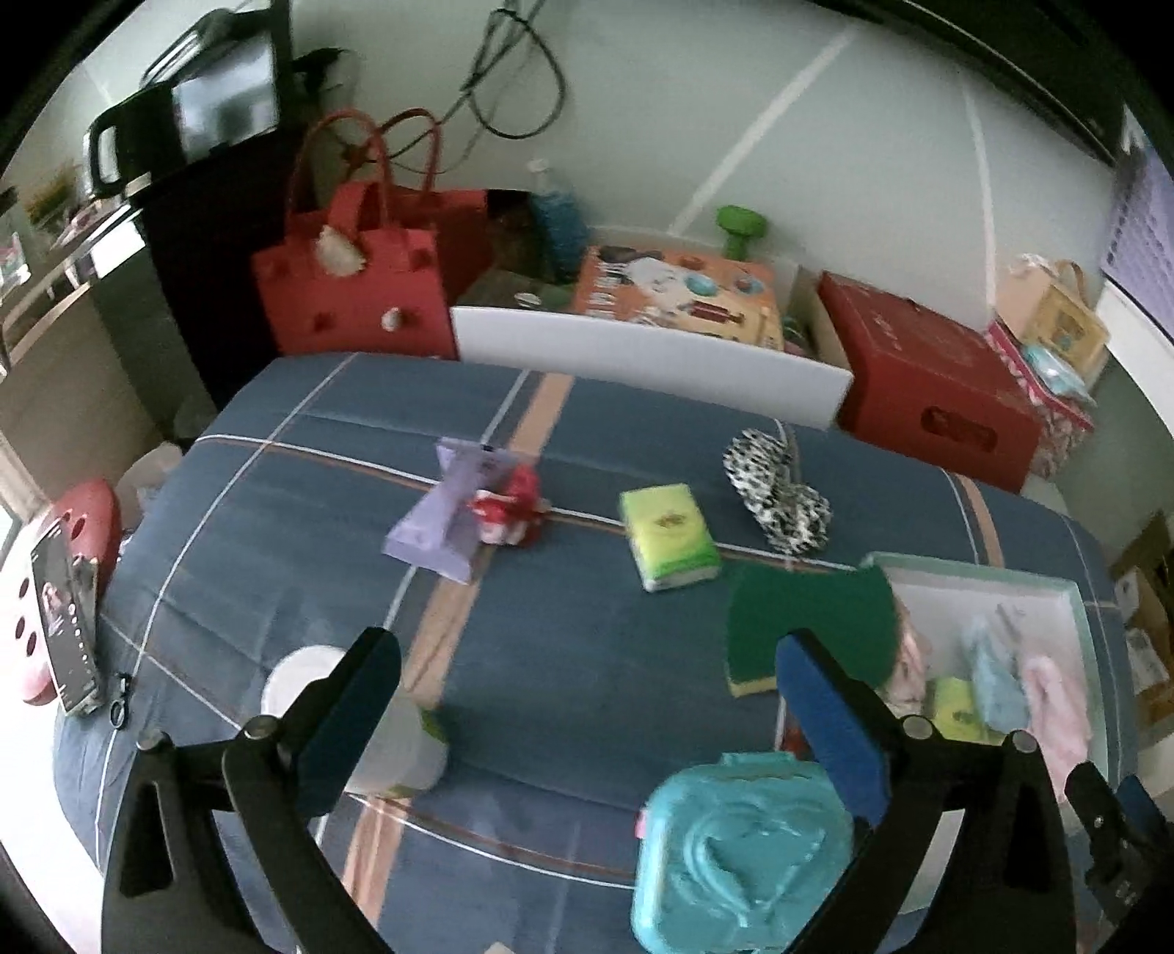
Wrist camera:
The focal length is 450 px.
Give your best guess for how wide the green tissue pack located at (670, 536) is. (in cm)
roughly 5.1 centimetres

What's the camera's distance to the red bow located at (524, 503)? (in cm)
The camera is 27.5 centimetres from the red bow located at (524, 503).

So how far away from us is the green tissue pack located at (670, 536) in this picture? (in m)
It's about 0.270 metres away.

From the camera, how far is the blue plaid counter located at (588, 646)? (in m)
It's 0.248 metres away.

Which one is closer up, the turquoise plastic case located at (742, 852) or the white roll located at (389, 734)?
The turquoise plastic case.

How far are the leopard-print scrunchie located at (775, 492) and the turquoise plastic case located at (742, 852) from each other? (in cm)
Straight line: 22.6 centimetres.

